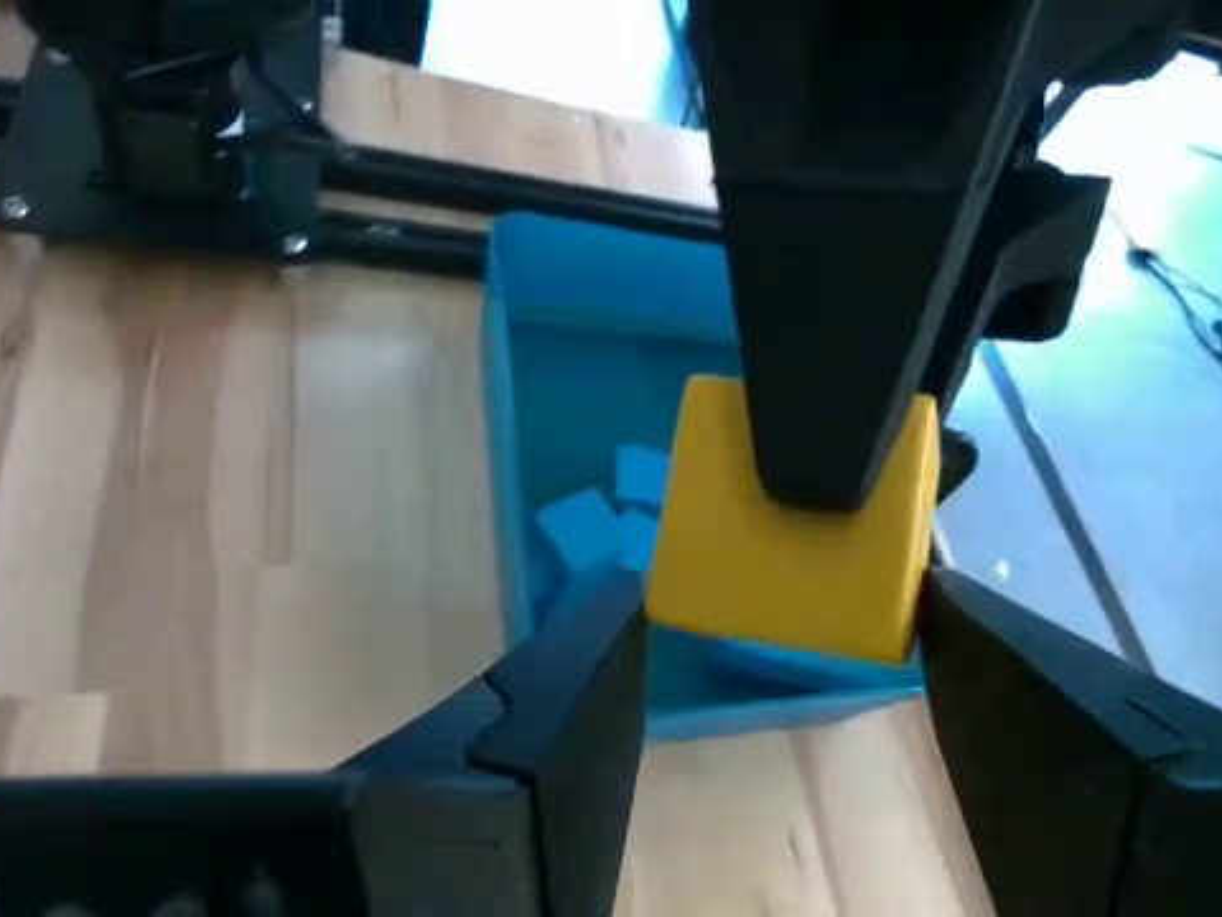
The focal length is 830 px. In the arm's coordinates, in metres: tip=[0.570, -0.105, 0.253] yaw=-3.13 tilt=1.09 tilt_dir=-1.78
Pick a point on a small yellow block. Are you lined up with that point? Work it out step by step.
Small yellow block: pixel (790, 576)
Spot straight below the gripper: (793, 600)
Gap right in the picture ≈ -0.006 m
Gap up in the picture ≈ -0.004 m
Picture right, in the arm's axes = (cos(yaw), sin(yaw)) = (cos(-3.13), sin(-3.13)) = (-1.000, -0.012)
Picture up, in the arm's axes = (-sin(yaw), cos(yaw)) = (0.012, -1.000)
Move = gap right * picture right + gap up * picture up = -0.006 * (-1.000, -0.012) + (-0.004) * (0.012, -1.000) = (0.006, 0.004) m
Goal = tip + move = (0.570, -0.105) + (0.006, 0.004) = (0.576, -0.101) m
Length of the move = sqrt(0.006^2 + 0.004^2) = 0.007 m
Lined up (within 0.02 m)? 0.007 < 0.02, so yes
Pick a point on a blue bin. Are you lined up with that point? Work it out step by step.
Blue bin: pixel (609, 296)
Spot straight below the gripper: (793, 600)
Gap right in the picture ≈ 0.014 m, after correcting for the viewing angle (in raw pixels, the point is left of the landing spot)
Gap up in the picture ≈ 0.307 m
Picture right, in the arm's axes = (cos(yaw), sin(yaw)) = (cos(-3.13), sin(-3.13)) = (-1.000, -0.012)
Picture up, in the arm's axes = (-sin(yaw), cos(yaw)) = (0.012, -1.000)
Move = gap right * picture right + gap up * picture up = 0.014 * (-1.000, -0.012) + 0.307 * (0.012, -1.000) = (-0.010, -0.307) m
Goal = tip + move = (0.570, -0.105) + (-0.010, -0.307) = (0.560, -0.412) m
Length of the move = sqrt((-0.010)^2 + (-0.307)^2) = 0.307 m
Lined up (within 0.02 m)? 0.307 >= 0.02, so no
